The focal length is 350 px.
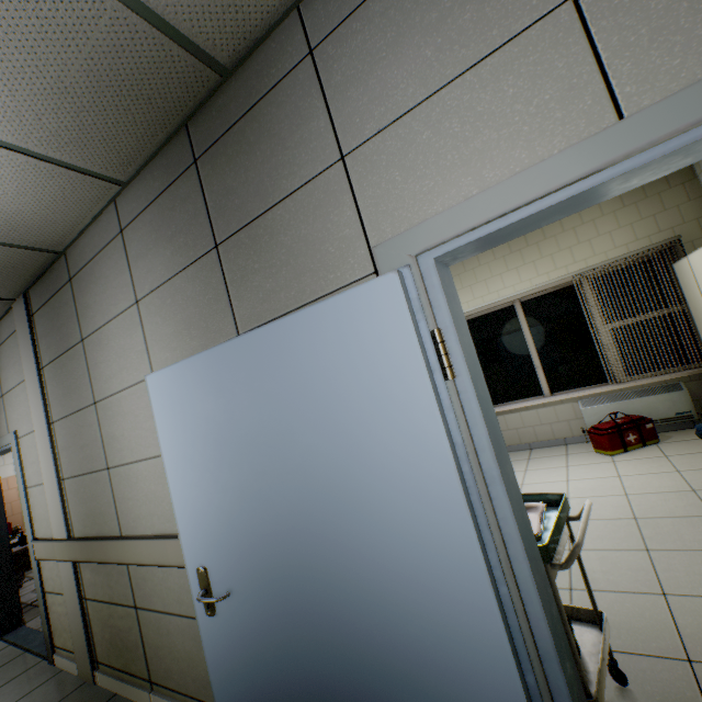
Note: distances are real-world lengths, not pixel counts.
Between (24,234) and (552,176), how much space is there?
311 centimetres

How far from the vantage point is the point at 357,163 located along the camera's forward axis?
4.51 ft

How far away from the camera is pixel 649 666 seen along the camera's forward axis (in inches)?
68.0

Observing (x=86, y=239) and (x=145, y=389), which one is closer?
(x=145, y=389)

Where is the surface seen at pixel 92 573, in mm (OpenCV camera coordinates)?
(-2035, 1750, 2766)

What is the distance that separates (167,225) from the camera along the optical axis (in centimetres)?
203

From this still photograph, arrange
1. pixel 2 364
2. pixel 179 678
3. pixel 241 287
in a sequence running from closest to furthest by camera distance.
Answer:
pixel 241 287, pixel 179 678, pixel 2 364

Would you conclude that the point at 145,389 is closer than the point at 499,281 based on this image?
Yes

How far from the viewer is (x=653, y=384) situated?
4809 mm

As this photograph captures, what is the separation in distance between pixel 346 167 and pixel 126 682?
3699mm

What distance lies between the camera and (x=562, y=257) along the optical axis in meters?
5.28

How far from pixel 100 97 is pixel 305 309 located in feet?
4.65

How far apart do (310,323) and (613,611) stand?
8.26 feet

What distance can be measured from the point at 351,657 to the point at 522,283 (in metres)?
5.51

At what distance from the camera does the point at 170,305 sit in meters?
2.05

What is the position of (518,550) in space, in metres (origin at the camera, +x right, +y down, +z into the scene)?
(0.54, 0.65, 1.14)

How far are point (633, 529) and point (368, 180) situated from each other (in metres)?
3.40

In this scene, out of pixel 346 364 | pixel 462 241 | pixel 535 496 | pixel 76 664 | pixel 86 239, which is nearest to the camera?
pixel 462 241

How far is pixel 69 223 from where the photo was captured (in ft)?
7.82

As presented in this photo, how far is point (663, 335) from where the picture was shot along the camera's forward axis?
4621mm

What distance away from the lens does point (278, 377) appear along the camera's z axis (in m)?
1.44

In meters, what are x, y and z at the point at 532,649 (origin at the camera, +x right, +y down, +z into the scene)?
(0.58, 0.95, 1.11)

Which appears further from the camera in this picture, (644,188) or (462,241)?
(644,188)
